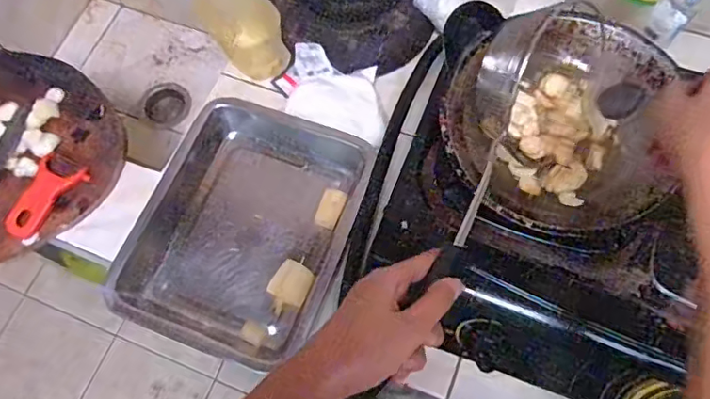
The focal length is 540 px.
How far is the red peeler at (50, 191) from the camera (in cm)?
65.9
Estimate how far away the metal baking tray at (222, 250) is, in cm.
65.6
